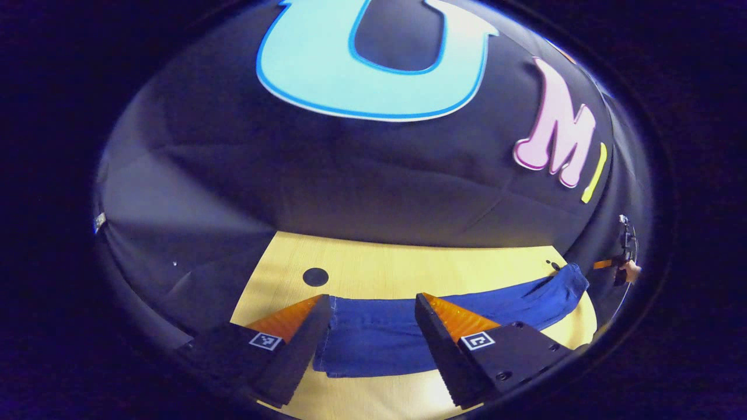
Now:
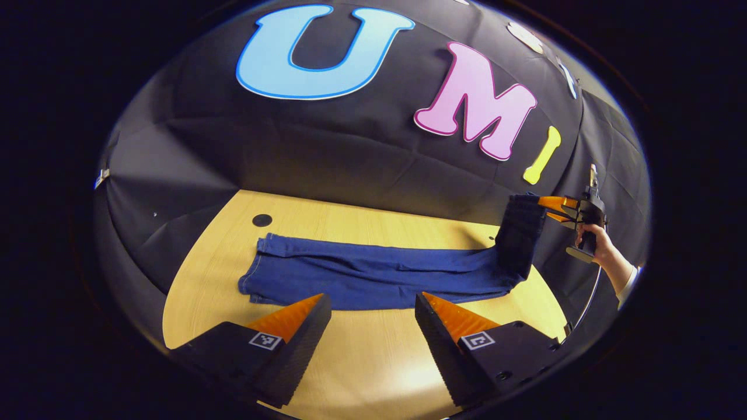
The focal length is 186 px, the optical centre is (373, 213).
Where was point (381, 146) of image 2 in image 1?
[473, 184]
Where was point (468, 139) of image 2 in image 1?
[553, 171]
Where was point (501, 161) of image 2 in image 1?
[570, 189]
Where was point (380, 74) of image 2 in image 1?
[480, 90]
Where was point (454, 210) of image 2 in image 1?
[520, 239]
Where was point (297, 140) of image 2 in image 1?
[363, 177]
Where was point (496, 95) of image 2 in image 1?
[574, 119]
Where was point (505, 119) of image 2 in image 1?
[579, 145]
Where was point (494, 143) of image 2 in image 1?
[569, 171]
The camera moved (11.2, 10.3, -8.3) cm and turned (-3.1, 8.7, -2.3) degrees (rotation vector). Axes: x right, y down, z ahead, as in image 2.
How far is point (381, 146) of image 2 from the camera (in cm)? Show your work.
Same point in image 1: (473, 184)
Lens distortion: too large to triangulate
Depth: about 39.1 cm
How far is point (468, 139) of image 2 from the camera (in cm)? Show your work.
Same point in image 1: (553, 171)
Lens distortion: too large to triangulate
Depth: about 38.0 cm
